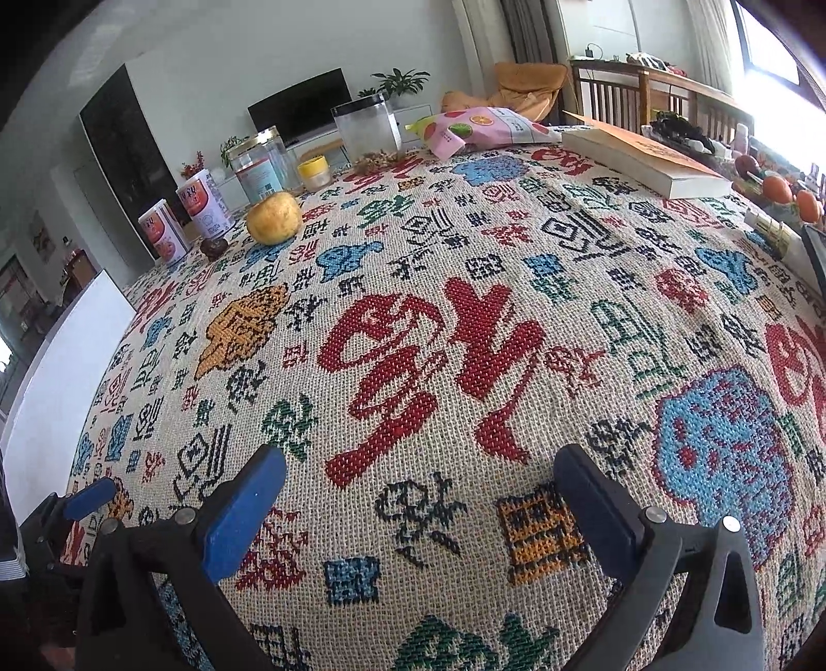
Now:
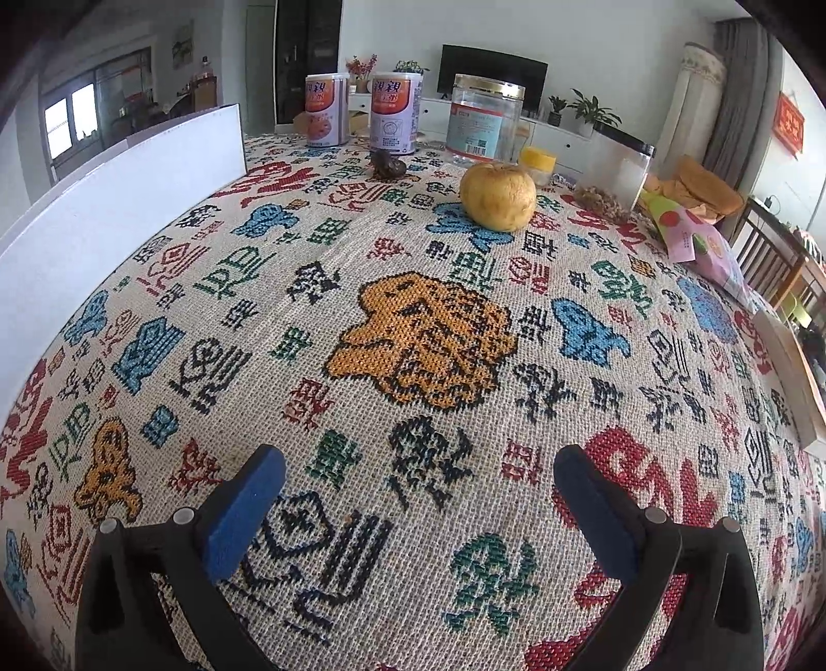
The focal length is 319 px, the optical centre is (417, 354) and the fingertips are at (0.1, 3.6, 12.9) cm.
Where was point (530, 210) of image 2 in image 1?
[295, 212]
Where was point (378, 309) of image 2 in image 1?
[215, 333]
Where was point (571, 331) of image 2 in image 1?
[330, 266]
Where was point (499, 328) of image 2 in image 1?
[280, 296]
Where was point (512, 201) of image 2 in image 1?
[273, 217]
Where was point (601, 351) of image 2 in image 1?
[354, 262]
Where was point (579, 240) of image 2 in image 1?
[351, 203]
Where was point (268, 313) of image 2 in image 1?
[166, 373]
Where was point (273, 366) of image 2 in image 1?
[174, 394]
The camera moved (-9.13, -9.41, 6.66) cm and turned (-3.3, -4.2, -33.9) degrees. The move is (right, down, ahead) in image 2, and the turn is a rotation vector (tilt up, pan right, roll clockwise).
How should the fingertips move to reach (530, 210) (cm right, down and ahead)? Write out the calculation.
Same point in image 1: (295, 212)
Lens distortion: too large to triangulate
Estimated depth ≈ 22.4 cm
Right of the camera ≈ 9.0 cm
Down from the camera ≈ -11.5 cm
From the fingertips = (right, down, depth) − fingertips = (9.0, -11.5, 22.4) − (0.1, 3.6, 12.9) = (8.9, -15.1, 9.5) cm
Would the fingertips close on that exact spot? no
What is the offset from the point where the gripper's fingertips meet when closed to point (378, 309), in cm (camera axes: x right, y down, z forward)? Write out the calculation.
Same point in image 1: (215, 333)
Lens distortion: too large to triangulate
Estimated depth ≈ 17.2 cm
Right of the camera = (x − centre x) × depth / focal length = (378 − 417) × 17.2 / 319 = -2.1 cm
Down from the camera = (y − centre y) × depth / focal length = (309 − 354) × 17.2 / 319 = -2.4 cm
From the fingertips = (right, down, depth) − fingertips = (-2.1, -2.4, 17.2) − (0.1, 3.6, 12.9) = (-2.2, -6.0, 4.3) cm
Would the fingertips close on that exact spot? no
